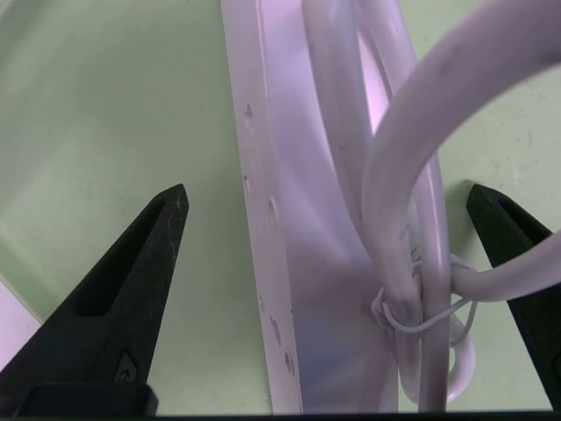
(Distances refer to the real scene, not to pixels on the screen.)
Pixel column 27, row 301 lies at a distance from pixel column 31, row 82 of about 0.100 metres.
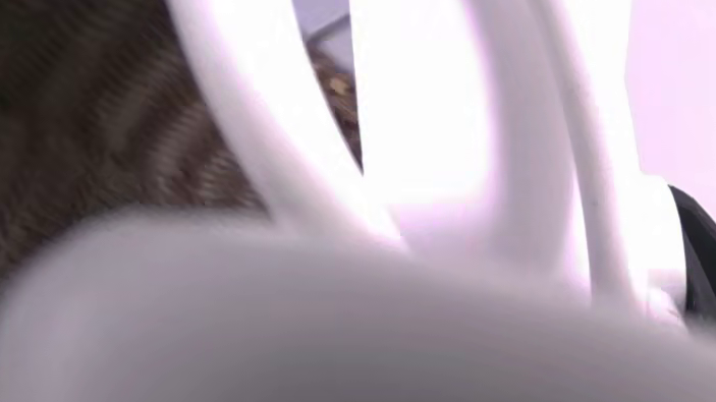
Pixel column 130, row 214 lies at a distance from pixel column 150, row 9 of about 0.095 metres.
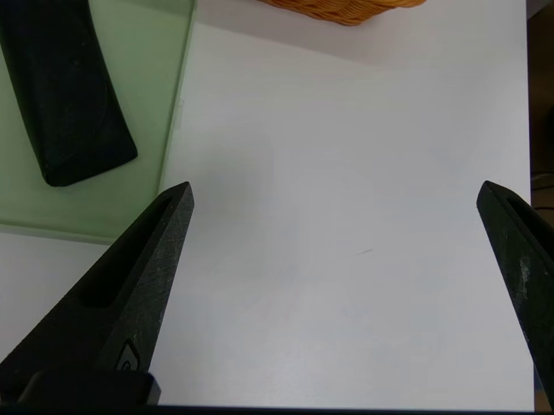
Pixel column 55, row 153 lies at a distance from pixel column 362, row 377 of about 0.324 metres.
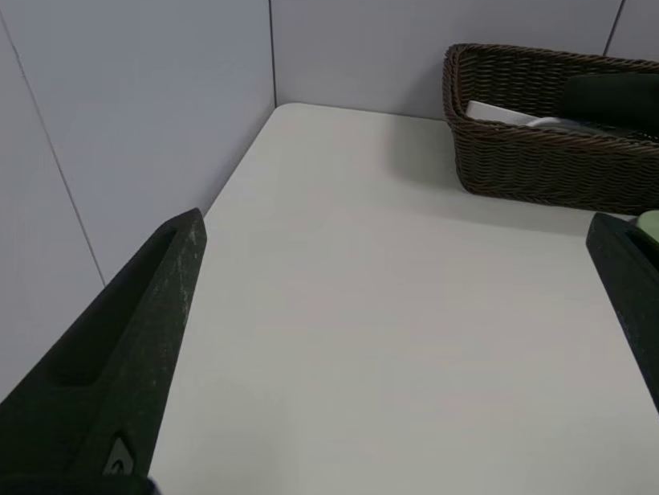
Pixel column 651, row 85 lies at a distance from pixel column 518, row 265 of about 0.207 metres.
